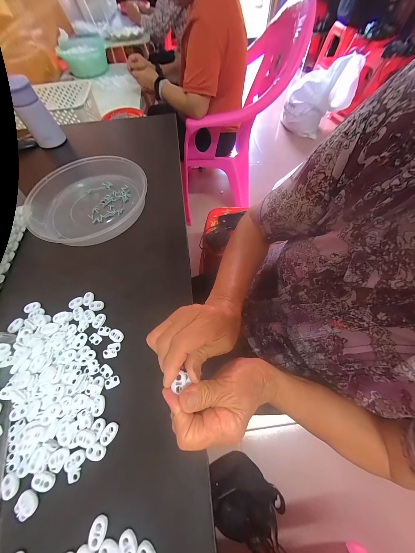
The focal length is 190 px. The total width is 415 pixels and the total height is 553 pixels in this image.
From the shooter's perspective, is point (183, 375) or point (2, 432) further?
point (2, 432)

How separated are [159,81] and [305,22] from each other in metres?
0.59

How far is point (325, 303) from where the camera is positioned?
0.23m

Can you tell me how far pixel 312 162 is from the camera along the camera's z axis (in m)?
0.21

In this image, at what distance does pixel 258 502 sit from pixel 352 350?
916 millimetres

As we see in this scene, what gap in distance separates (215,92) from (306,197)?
0.85 m

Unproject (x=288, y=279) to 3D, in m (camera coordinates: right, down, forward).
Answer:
(0.114, 0.004, 0.263)

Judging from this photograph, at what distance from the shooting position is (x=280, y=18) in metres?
0.94

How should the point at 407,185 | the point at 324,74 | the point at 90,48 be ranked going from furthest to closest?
1. the point at 324,74
2. the point at 90,48
3. the point at 407,185

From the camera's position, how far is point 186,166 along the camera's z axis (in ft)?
3.44

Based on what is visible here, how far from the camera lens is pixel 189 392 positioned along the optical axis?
17.0cm

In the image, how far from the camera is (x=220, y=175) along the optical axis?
1.58 metres

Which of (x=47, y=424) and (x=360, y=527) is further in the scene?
(x=360, y=527)

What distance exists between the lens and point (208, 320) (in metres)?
0.18

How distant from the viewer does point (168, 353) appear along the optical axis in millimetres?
177

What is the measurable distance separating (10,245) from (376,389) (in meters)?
0.59

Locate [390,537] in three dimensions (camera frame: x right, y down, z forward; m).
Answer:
(0.858, 1.225, 0.870)

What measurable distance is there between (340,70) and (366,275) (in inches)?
89.27

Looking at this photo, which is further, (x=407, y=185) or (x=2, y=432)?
(x=2, y=432)

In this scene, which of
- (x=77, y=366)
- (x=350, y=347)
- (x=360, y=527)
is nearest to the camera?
(x=350, y=347)

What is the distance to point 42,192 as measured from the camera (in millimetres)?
412

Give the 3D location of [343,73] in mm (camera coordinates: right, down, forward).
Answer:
(1094, -1635, 1496)

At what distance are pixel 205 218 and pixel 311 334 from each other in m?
1.24
